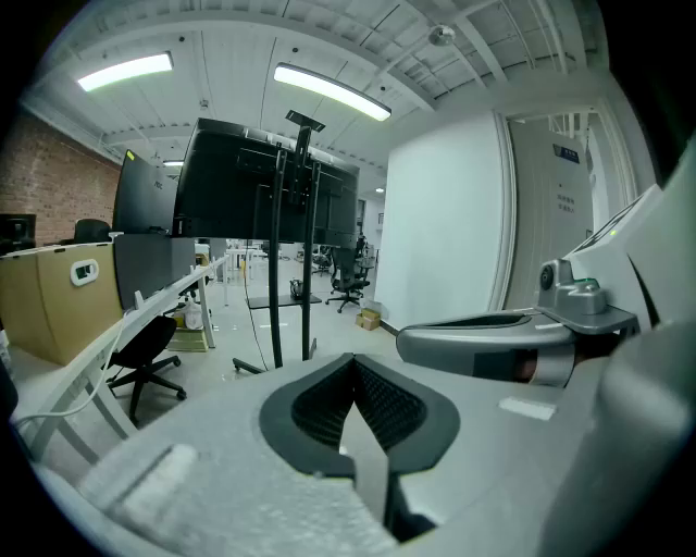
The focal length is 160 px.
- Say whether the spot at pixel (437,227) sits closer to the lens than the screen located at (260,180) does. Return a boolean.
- False
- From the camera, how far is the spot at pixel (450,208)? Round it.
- 1.3 m.
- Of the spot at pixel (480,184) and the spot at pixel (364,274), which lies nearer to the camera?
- The spot at pixel (480,184).
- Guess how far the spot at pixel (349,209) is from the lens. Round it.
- 1.2 m.
